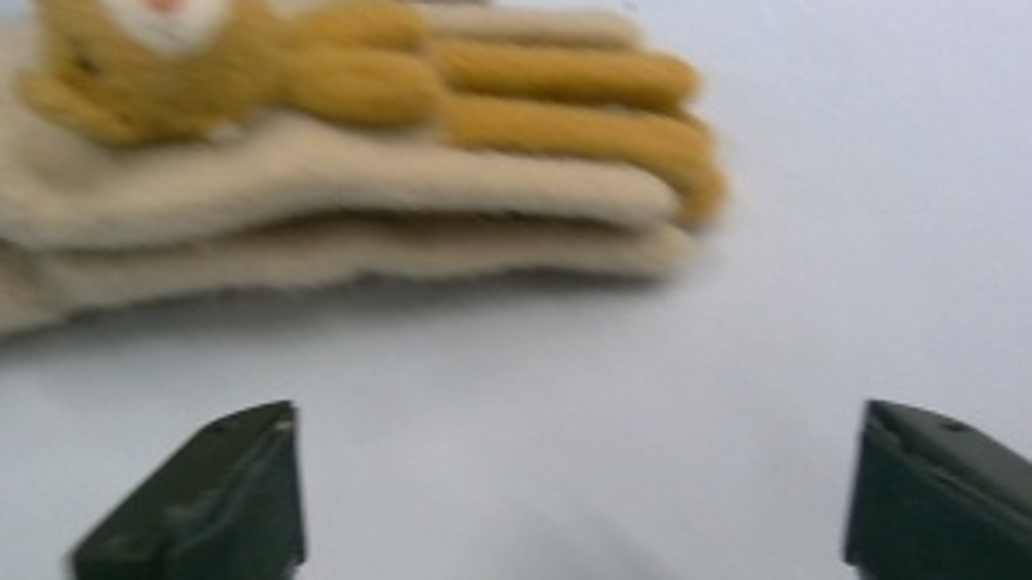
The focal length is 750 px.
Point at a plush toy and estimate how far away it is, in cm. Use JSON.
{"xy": [170, 63], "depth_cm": 13.1}
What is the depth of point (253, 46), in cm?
13.7
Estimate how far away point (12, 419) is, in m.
0.153
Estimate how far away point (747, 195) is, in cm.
19.4
